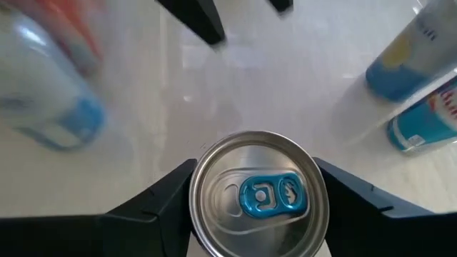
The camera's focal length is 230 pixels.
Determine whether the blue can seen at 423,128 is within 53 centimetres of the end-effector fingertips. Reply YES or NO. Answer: YES.
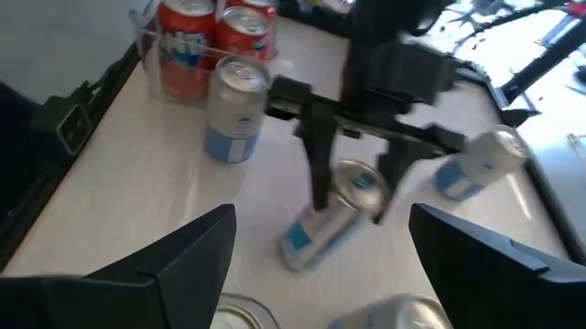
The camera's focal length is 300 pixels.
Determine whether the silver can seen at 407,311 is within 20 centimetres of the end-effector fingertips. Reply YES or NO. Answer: YES.
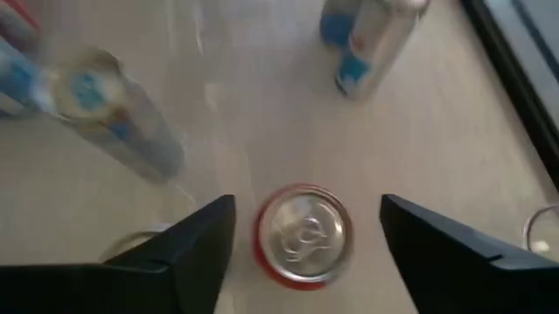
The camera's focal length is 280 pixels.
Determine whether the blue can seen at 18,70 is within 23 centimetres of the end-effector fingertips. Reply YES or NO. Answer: NO.
